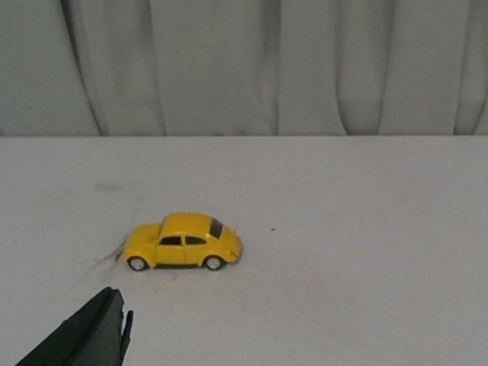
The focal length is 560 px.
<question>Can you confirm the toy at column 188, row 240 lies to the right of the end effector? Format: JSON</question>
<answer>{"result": false}</answer>
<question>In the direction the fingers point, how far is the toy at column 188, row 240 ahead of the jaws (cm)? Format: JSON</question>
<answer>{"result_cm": 29.0}</answer>
